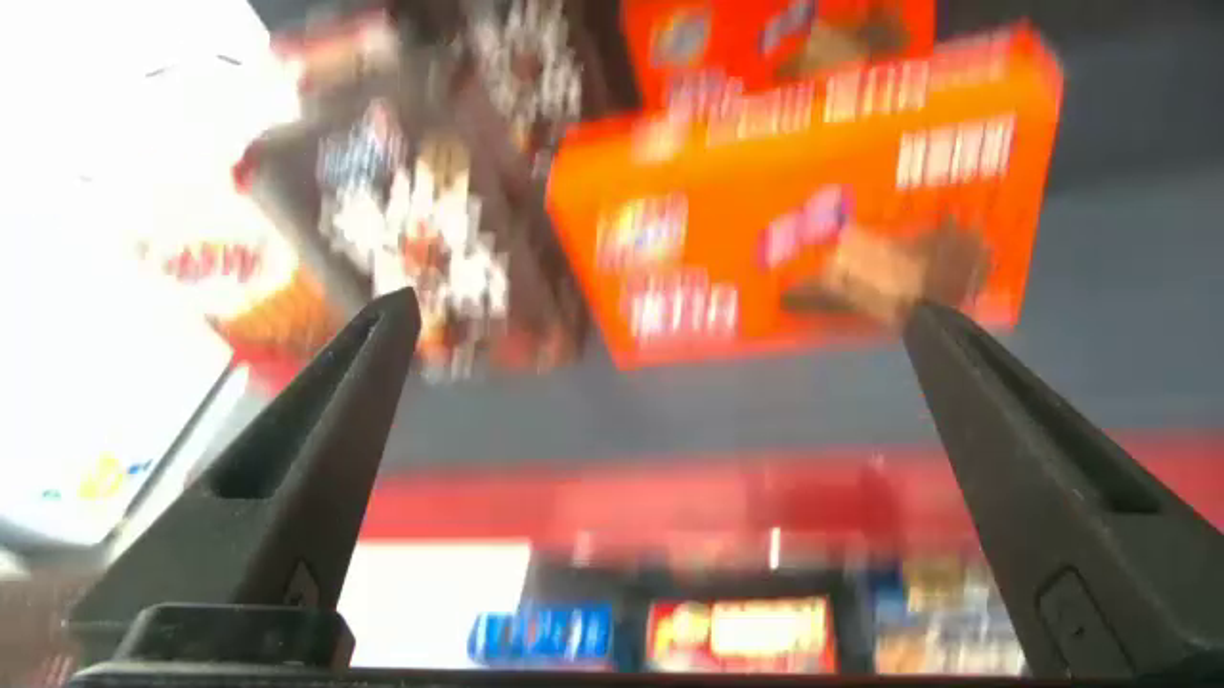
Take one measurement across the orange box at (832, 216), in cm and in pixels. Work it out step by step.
Actual span ≈ 17.5 cm
Edges: (577, 274), (1046, 168)
Span in the image = sqrt((1046 - 577)^2 + (274 - 168)^2) = 481 px
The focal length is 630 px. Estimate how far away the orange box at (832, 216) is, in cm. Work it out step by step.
Depth = focal length * actual span / span in the image = 630 * 17.5 / 481 = 22.9 cm
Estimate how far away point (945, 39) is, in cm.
39.3
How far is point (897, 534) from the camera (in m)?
0.244
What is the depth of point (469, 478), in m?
0.287
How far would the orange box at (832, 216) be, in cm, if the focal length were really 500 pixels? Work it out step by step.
Depth = focal length * actual span / span in the image = 500 * 17.5 / 481 = 18.2 cm
